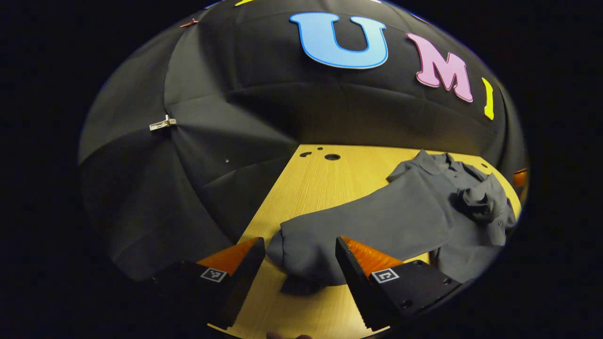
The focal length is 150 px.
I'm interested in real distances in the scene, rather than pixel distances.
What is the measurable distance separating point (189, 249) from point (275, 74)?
79.4 centimetres

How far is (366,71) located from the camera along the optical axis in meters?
0.345

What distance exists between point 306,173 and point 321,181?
0.204ft

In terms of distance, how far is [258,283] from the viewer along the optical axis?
134 millimetres

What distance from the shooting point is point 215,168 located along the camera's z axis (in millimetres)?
517

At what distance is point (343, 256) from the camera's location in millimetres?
108

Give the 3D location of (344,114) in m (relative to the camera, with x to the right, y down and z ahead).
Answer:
(0.153, -0.236, 0.490)

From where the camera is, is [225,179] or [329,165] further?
[225,179]

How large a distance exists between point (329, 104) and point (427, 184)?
41.4 centimetres

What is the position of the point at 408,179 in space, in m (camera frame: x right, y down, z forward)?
(0.246, 0.019, 0.285)

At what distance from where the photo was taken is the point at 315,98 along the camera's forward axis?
17.90 inches

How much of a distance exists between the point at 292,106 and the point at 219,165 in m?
0.374

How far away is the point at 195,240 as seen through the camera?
41.7cm

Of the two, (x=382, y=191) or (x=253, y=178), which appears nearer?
(x=382, y=191)

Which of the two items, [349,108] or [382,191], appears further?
[349,108]

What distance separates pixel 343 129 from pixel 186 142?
0.590 metres

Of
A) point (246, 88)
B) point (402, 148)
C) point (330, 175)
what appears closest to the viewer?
point (330, 175)

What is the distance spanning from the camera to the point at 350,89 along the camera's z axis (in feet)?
1.339

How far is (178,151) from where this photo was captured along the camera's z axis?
399mm

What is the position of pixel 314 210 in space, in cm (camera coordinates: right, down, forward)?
(2.4, 8.0, 27.1)

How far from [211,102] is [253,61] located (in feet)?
0.745

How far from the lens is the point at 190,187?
447mm

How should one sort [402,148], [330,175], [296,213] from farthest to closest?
[402,148]
[330,175]
[296,213]
